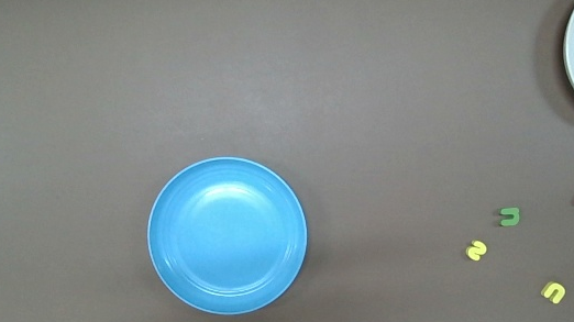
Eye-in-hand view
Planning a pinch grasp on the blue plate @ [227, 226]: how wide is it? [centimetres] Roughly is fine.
Close to 20 cm.
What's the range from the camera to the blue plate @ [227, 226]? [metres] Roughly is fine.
0.55 m or so.
